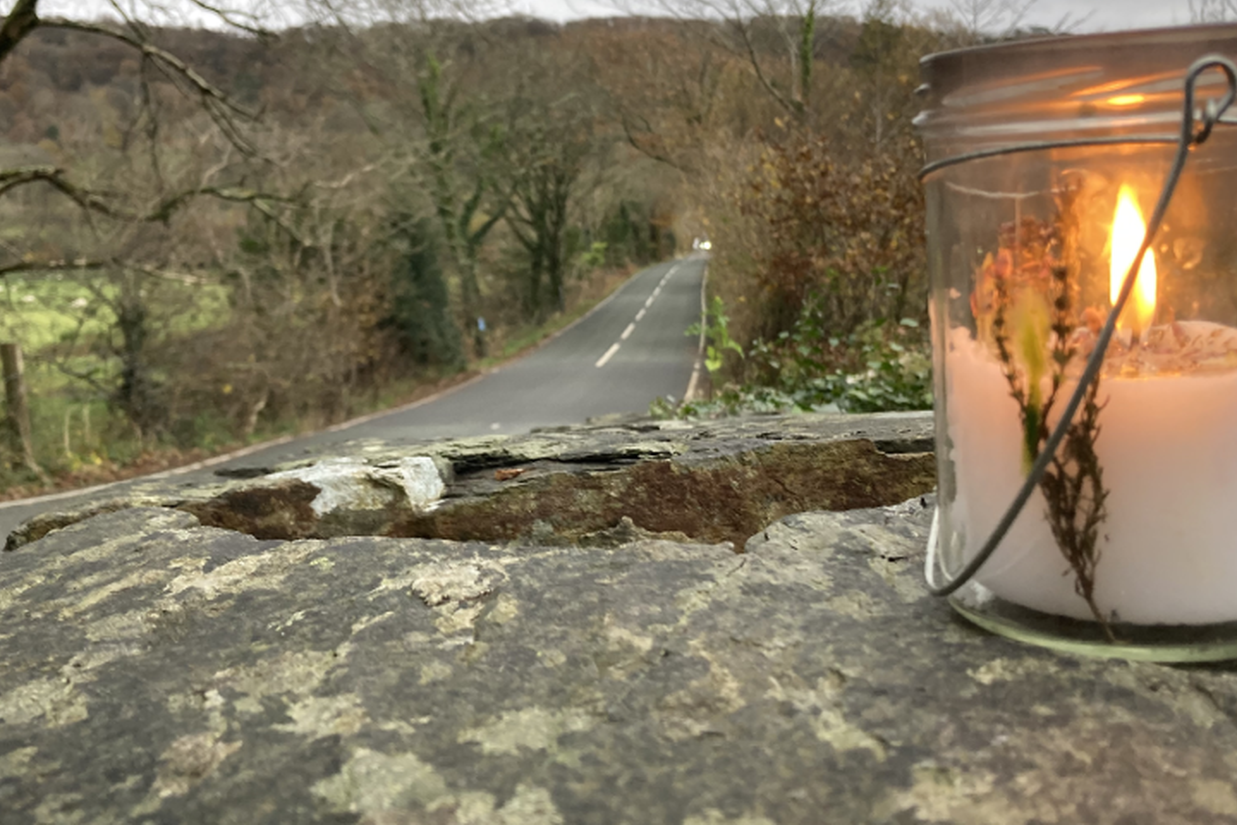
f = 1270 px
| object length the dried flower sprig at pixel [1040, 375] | 3in |
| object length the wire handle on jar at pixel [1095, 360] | 4in |
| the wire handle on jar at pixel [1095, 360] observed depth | 9in |
